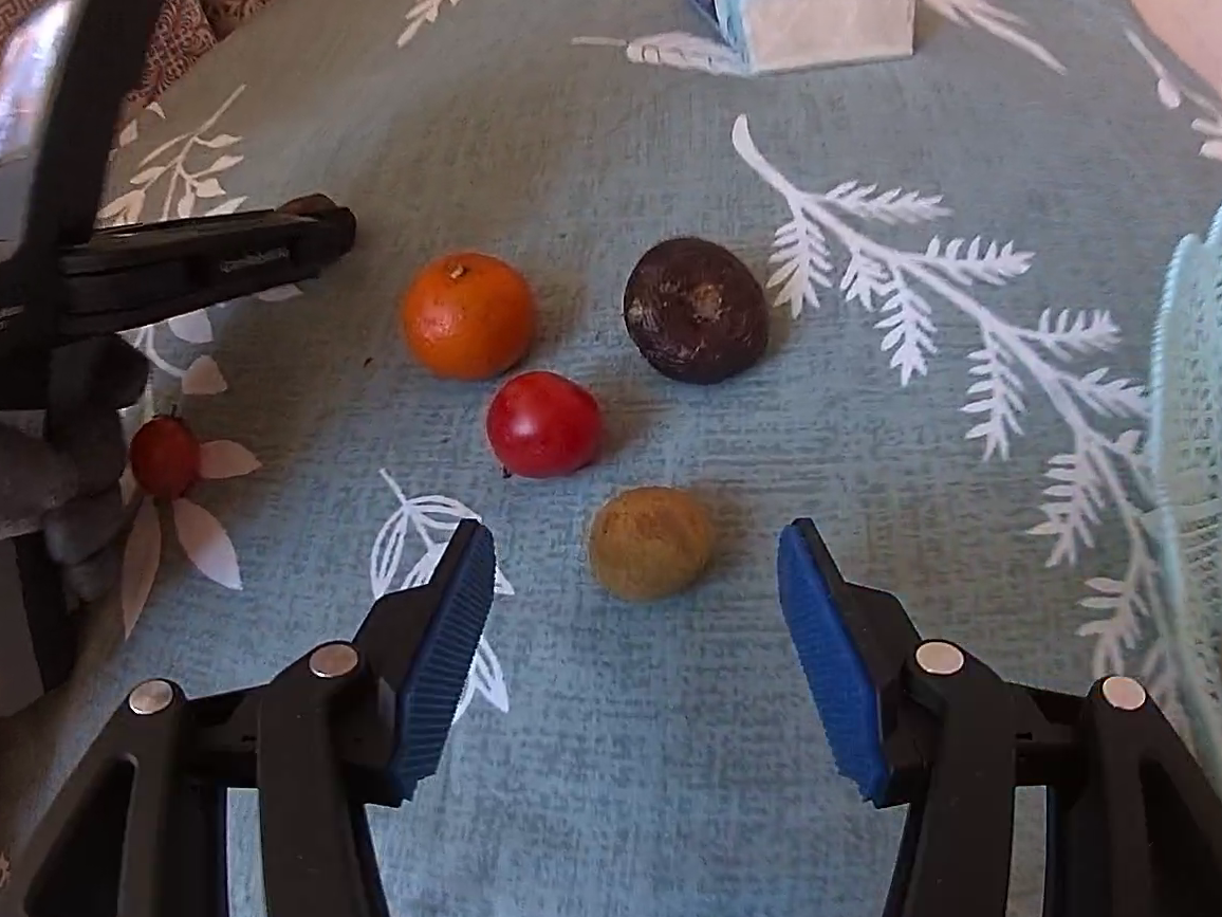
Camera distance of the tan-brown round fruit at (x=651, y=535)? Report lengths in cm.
The depth is 13.5 centimeters.
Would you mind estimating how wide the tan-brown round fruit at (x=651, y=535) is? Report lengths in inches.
My estimate is 1.1 inches.
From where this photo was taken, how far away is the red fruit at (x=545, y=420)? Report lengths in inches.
6.2 inches, roughly.
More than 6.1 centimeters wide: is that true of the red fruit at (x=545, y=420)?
no
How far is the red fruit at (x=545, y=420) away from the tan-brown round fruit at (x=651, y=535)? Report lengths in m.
I'd say 0.040 meters.
